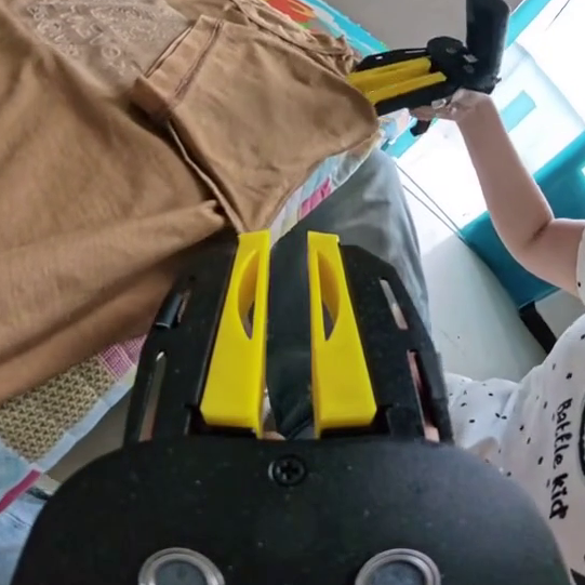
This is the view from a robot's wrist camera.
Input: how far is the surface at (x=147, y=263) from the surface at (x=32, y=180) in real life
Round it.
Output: 0.1m
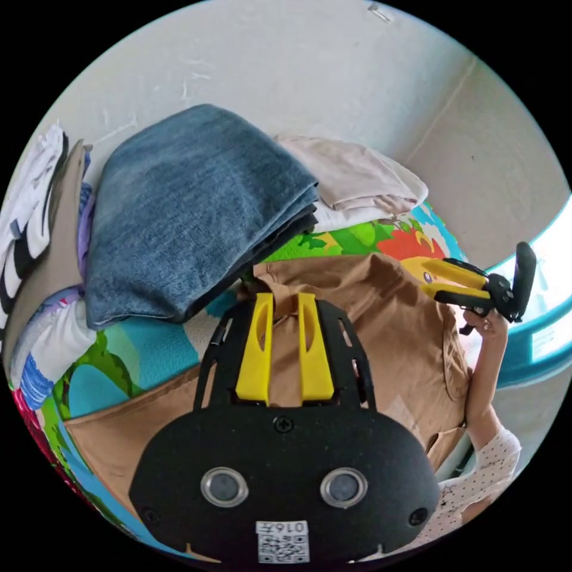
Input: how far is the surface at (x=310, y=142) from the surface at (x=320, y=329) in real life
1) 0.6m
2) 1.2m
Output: 1)
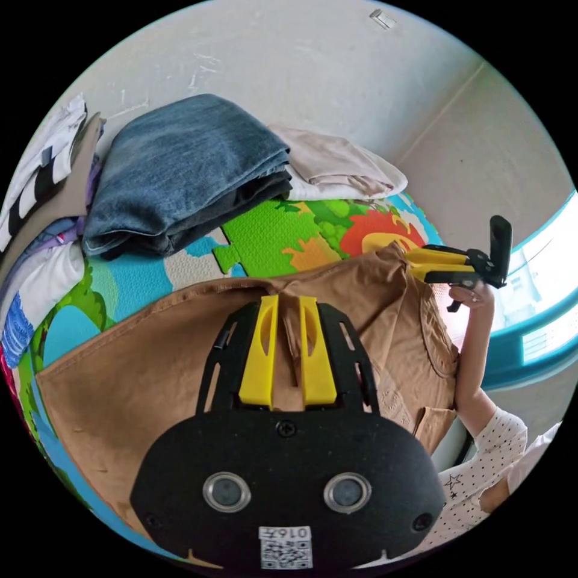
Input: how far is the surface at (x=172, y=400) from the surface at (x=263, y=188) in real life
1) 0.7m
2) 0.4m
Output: 2)
